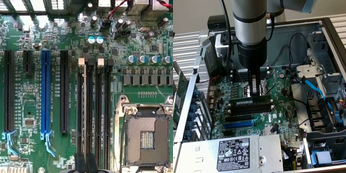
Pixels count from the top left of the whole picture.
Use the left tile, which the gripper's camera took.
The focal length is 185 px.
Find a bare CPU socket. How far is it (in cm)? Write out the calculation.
Position in the image: (146, 137)
Edge pixels: (147, 165), (147, 115)
Size in pixels = 165 − 115 = 50 px
Real size ≈ 5.8 cm
Distance from the camera = focal length × real size / size in pixels = 185 × 5.8 / 50 = 21.5 cm
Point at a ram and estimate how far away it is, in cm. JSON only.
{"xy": [84, 111], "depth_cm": 20.9}
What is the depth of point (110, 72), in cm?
21.0
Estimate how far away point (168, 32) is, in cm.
21.3
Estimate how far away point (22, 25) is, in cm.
21.1
